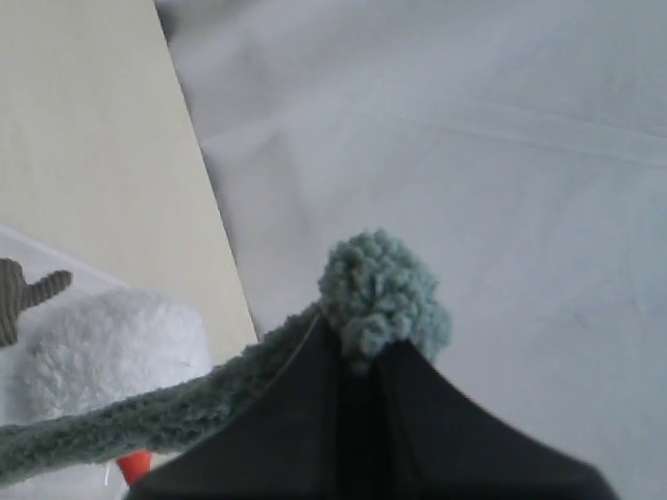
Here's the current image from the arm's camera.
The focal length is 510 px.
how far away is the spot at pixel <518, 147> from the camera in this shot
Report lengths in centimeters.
The camera is 51.8 centimeters from the spot at pixel <518, 147>.
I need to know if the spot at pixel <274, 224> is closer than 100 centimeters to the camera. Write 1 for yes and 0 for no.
1
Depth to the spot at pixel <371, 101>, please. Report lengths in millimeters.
It's about 569 millimeters away.
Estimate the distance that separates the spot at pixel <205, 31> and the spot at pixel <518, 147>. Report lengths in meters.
~0.400 meters
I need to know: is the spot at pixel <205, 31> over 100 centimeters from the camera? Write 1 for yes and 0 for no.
0
